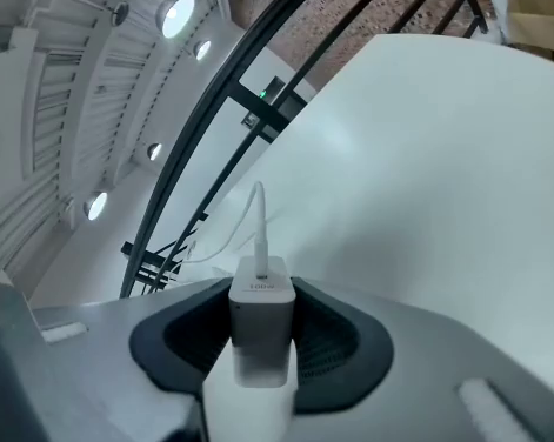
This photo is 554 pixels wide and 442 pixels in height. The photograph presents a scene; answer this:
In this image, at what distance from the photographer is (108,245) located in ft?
10.24

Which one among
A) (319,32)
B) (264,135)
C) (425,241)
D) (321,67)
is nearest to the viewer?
(425,241)

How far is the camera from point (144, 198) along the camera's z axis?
4.38m

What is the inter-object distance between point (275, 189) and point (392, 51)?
23.4cm

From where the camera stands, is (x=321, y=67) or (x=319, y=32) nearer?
(x=319, y=32)

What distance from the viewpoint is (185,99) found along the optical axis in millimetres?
3902

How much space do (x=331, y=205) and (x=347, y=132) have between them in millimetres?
81

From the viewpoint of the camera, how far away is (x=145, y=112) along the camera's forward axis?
3.69 m

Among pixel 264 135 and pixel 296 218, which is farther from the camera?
pixel 264 135

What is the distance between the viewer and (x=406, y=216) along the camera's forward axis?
87 mm

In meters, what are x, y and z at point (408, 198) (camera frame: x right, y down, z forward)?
(0.076, -0.011, 0.089)

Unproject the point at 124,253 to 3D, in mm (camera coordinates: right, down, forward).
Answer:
(-2388, 593, 2278)

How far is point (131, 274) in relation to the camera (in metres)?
1.09

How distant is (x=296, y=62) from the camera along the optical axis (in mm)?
3299

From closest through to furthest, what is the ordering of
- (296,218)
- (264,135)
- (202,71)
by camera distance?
(296,218), (202,71), (264,135)

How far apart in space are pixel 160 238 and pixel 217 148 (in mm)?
3061

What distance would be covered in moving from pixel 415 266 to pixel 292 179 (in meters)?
0.16

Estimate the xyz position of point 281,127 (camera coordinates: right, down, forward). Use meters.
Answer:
(0.020, -0.349, 0.607)

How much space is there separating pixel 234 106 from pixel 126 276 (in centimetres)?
485.2

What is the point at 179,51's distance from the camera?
2927 mm

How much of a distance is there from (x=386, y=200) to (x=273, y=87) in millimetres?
5534

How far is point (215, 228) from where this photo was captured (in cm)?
40.2

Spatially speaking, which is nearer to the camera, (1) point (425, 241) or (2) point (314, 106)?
(1) point (425, 241)
